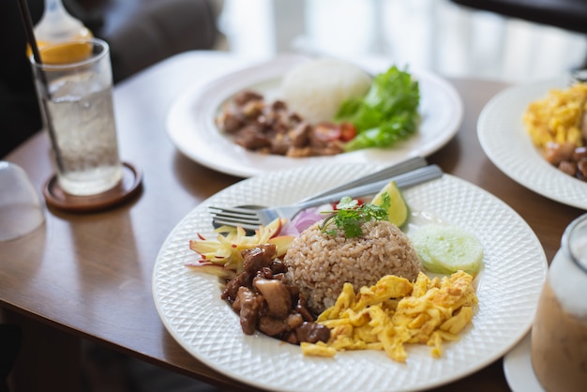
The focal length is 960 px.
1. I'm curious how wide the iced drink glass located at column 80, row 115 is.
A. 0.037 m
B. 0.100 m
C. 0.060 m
C
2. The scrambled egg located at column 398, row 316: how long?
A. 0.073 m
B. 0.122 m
B
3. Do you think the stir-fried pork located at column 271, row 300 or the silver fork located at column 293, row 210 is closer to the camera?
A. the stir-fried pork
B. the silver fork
A
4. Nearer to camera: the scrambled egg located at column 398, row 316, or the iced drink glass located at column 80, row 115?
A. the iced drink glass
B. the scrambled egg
B
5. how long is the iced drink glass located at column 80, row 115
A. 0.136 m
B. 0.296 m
A
